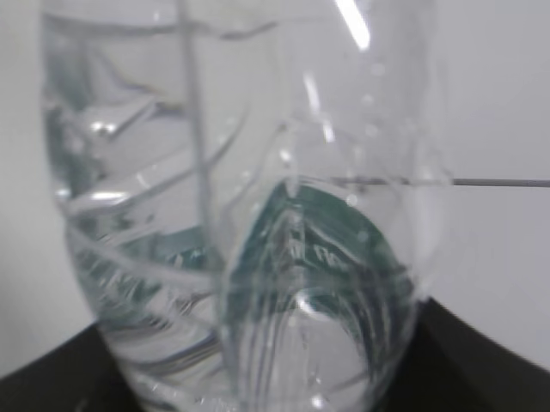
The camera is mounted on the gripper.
The point at <3, 86> has a depth from the camera of 228 millimetres.
From the viewpoint of this photo, the point at <10, 121> is 233 millimetres away.
distance from the point at <22, 242> to the point at <3, 86> is roughly 87 millimetres
Looking through the camera, the point at <8, 63> is about 232 millimetres away.
Along the camera's viewing axis, the point at <22, 242> is 241 millimetres out.
